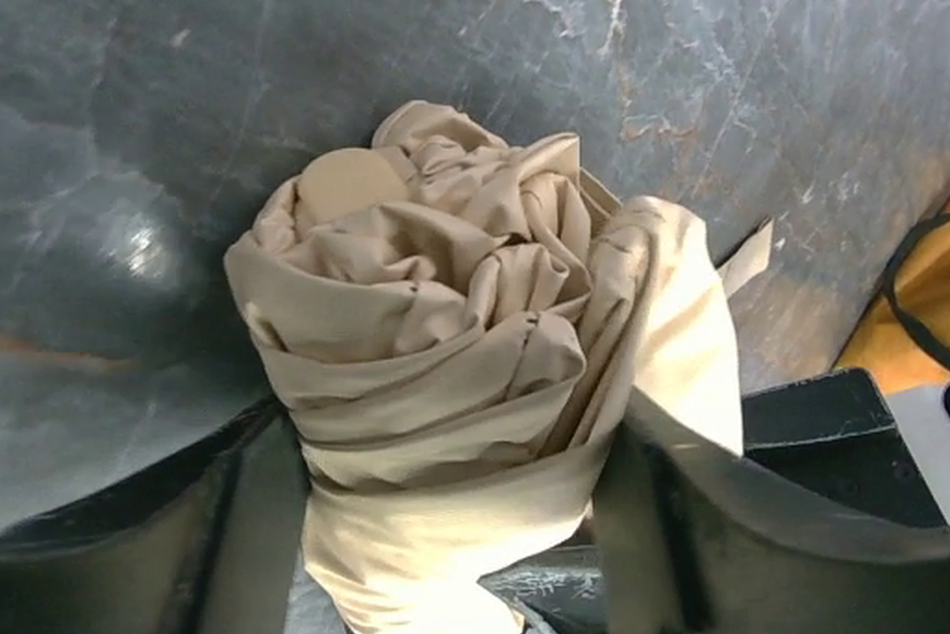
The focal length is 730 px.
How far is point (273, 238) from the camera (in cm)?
10.9
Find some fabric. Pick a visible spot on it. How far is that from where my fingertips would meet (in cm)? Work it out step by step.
Where the fingertips would meet: at (444, 391), depth ≈ 14.9 cm
Fabric: at (456, 338), depth ≈ 10.4 cm
Forward = object depth − fingertip depth = 10.4 − 14.9 = -4.5 cm
Right of the fingertips ≈ 0.2 cm
Down from the fingertips ≈ -1.3 cm
Distance = √(forward² + right² + down²) = √((-4.5)² + 0.2² + (-1.3)²) = 4.7 cm
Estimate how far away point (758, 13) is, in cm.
19.8
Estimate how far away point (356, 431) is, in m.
0.112
